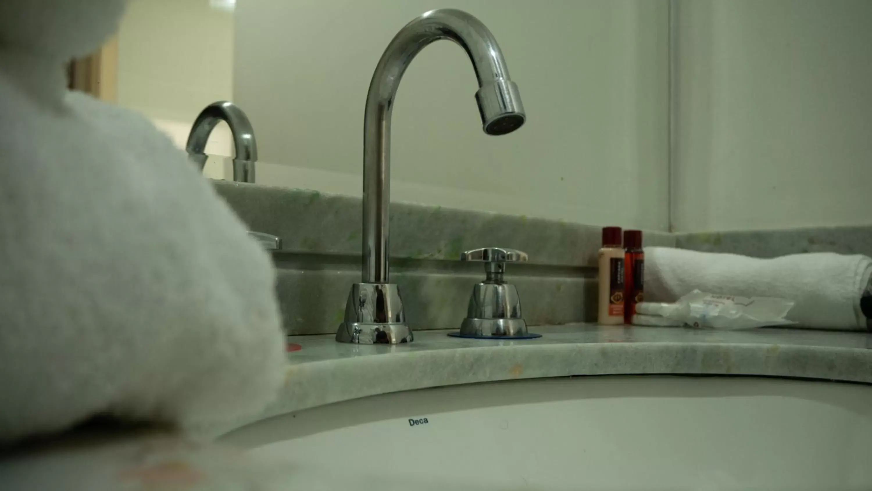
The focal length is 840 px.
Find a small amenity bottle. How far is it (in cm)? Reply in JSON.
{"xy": [610, 277], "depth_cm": 77.0}
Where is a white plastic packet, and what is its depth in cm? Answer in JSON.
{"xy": [719, 311], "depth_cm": 71.0}
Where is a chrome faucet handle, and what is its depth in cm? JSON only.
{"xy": [493, 297], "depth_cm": 61.6}
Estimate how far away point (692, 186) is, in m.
0.957
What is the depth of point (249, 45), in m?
0.610
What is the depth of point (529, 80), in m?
0.820
